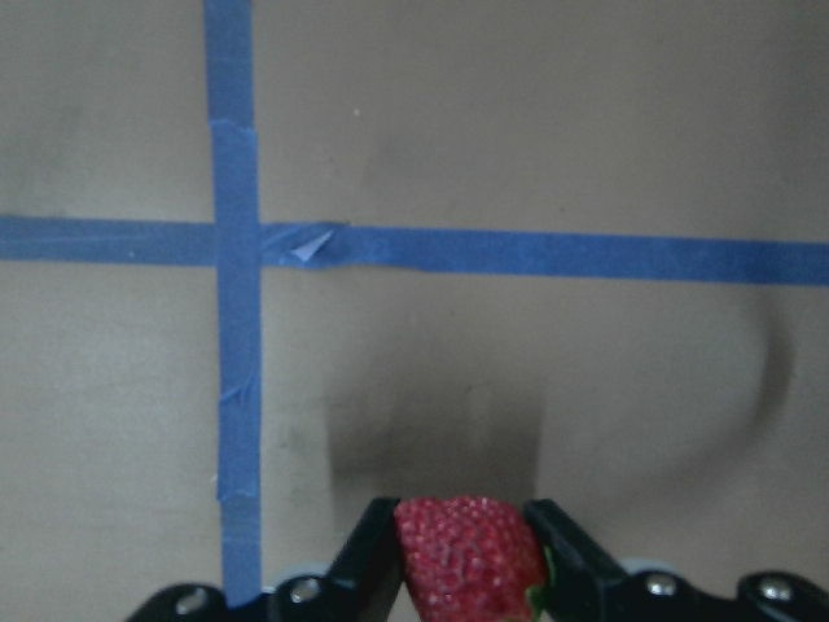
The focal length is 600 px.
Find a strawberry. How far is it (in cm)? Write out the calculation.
Location: (473, 563)
Edges: (404, 559), (543, 559)
Size in pixels = 543 - 404 = 139 px
Real size ≈ 3.0 cm
Distance from the camera = focal length * real size / size in pixels = 600 * 3.0 / 139 = 12.9 cm
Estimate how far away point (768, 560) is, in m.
0.155
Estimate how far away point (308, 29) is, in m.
0.128
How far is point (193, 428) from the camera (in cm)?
14.7
